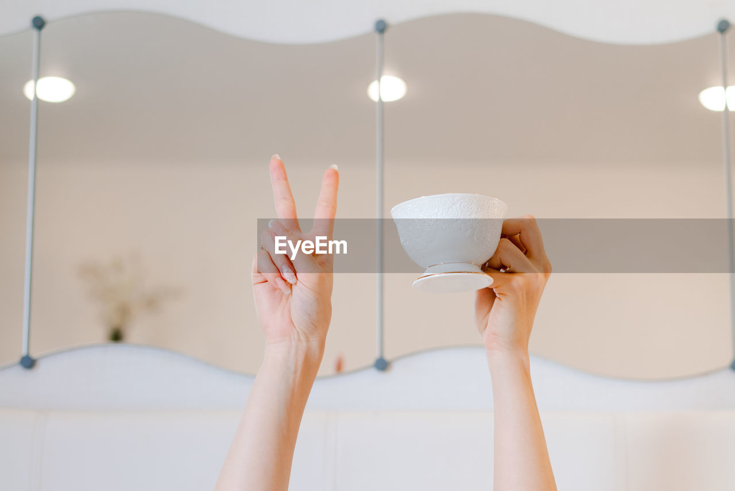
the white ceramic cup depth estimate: 0.85 metres
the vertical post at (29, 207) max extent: 0.50 metres
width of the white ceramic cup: 0.10 metres
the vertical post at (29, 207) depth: 1.27 metres
